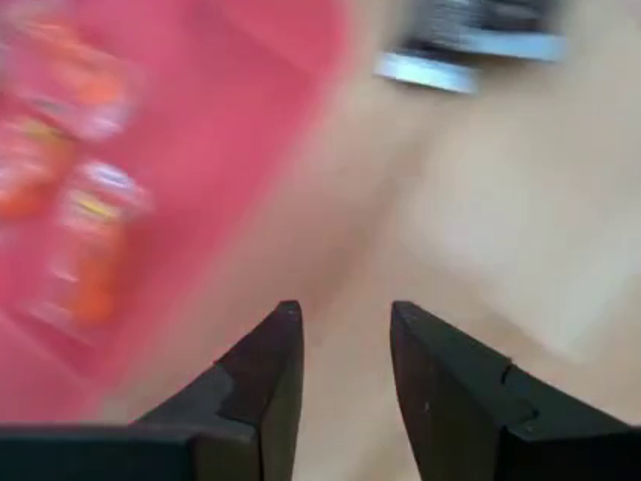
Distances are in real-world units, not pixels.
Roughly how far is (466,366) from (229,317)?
14.7 cm

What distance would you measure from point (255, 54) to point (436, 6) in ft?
0.25

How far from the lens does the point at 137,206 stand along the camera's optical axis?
210 mm

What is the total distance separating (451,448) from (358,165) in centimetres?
14.7

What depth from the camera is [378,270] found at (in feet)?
0.68

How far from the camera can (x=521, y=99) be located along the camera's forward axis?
20.4cm

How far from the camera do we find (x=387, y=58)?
0.677ft

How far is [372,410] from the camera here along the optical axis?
0.21 meters

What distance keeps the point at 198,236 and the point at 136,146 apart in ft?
0.16

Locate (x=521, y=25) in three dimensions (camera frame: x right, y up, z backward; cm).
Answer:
(7.8, 8.4, -19.2)

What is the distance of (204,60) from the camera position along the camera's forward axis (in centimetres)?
20.9

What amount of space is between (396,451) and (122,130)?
0.18 meters

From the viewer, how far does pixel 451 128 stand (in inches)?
8.08

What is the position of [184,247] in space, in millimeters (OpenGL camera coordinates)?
(-58, -3, -209)

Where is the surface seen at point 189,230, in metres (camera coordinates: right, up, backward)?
(-0.056, 0.004, -0.209)

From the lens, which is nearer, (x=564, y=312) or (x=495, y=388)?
(x=495, y=388)

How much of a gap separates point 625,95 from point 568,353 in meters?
0.11

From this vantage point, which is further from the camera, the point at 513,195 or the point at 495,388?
the point at 513,195

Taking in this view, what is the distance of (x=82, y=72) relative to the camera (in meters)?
0.21

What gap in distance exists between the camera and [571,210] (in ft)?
0.67
